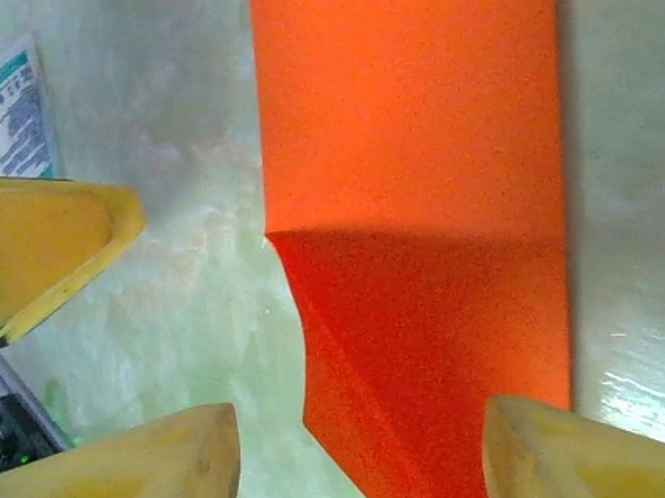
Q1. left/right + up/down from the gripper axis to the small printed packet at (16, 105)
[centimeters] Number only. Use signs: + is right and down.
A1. -19.4, 2.9

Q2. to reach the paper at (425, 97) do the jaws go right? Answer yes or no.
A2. Yes.

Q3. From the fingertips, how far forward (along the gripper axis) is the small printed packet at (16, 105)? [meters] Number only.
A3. 0.268

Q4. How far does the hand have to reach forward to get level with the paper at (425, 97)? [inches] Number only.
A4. 2.6

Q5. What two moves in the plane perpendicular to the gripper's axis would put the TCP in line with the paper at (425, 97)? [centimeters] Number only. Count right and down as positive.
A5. 1.6, -3.3

